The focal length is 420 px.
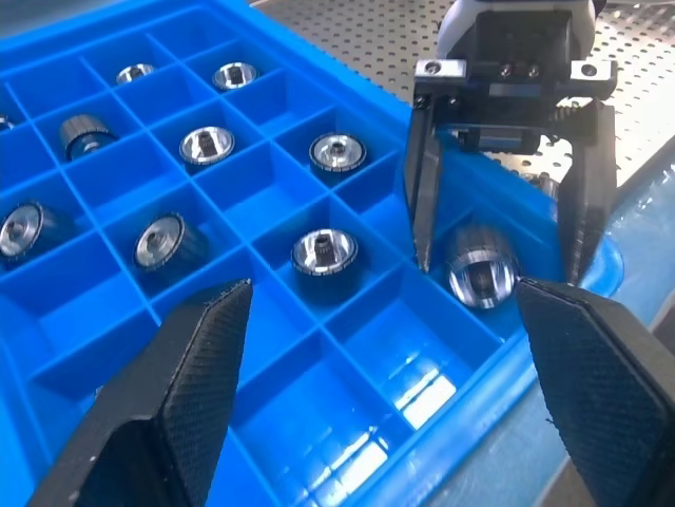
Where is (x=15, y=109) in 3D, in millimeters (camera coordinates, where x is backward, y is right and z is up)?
(-277, -223, 102)

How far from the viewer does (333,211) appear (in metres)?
0.222

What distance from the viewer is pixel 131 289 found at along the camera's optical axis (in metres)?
0.217

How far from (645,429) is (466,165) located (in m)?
0.160

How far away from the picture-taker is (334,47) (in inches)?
15.37

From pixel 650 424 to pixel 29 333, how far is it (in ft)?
0.748

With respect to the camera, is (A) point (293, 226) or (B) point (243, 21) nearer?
(A) point (293, 226)

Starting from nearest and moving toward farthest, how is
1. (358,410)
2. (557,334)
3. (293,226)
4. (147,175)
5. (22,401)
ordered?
(557,334), (22,401), (358,410), (293,226), (147,175)

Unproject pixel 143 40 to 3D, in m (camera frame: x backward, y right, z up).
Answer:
(-0.313, -0.151, 0.168)

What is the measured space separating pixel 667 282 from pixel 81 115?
36.2cm

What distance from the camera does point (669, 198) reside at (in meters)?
0.261

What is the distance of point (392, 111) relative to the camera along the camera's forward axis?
0.227 meters

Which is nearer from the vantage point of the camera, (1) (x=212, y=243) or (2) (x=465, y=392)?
(2) (x=465, y=392)

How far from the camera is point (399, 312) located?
21.0 centimetres

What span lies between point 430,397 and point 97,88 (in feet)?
1.008

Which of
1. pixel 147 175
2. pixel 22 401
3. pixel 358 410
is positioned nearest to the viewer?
pixel 22 401

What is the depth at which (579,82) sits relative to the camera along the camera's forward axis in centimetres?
15.4

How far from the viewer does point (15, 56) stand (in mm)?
276

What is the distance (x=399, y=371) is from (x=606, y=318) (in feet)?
0.431

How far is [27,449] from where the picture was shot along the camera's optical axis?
13.0cm

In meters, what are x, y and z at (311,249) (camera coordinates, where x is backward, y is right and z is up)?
(-0.207, -0.014, 0.004)

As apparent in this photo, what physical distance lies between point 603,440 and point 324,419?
0.130 meters

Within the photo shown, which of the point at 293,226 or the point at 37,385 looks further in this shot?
the point at 293,226
